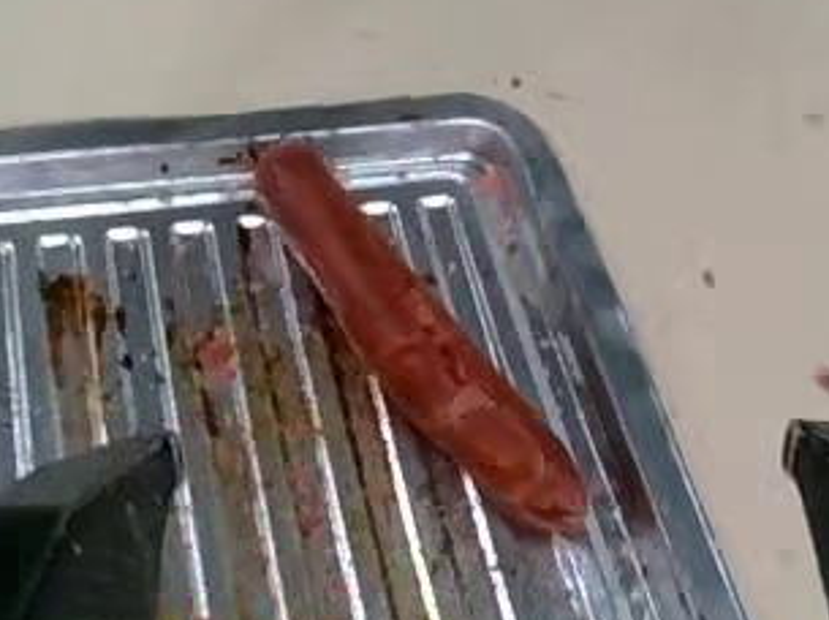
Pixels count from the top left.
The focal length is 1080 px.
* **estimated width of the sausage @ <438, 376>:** 18mm
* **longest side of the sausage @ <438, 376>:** 95mm
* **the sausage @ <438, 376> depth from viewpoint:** 192mm
